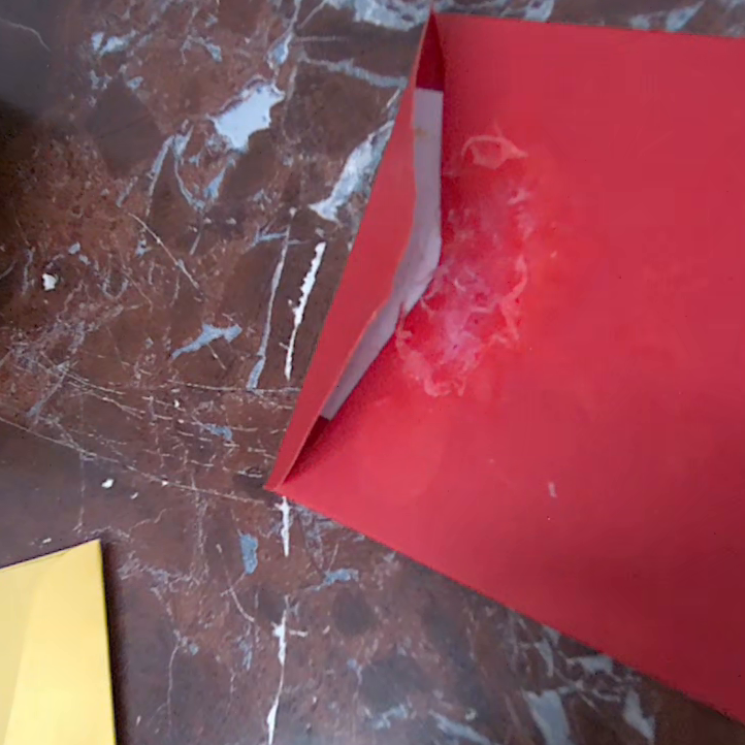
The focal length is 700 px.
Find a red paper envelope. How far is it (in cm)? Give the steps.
Position in the image: (621, 421)
Endpoints: (529, 615), (736, 40)
Apparent size = sqrt((736 - 529)^2 + (615 - 40)^2) = 611 px
True size ≈ 11.0 cm
Distance from the camera = focal length * true size / apparent size = 700 * 11.0 / 611 = 12.6 cm
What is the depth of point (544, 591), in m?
0.133
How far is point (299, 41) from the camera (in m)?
0.183
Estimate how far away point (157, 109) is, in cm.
20.3
